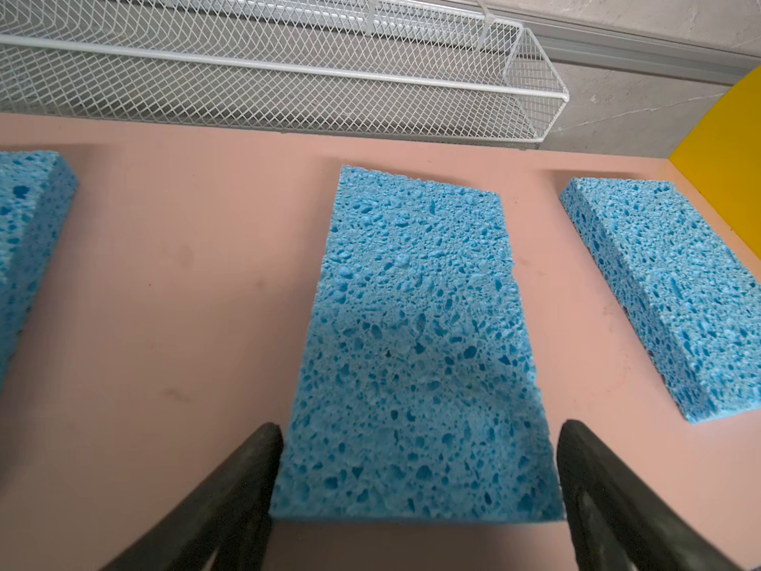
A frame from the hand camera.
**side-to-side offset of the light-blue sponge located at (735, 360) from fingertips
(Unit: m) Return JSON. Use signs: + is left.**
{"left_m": -0.127}

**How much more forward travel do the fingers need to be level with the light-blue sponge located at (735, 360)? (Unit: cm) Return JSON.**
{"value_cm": 4.0}

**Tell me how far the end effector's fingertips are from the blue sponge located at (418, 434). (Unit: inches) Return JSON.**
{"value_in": 0.3}

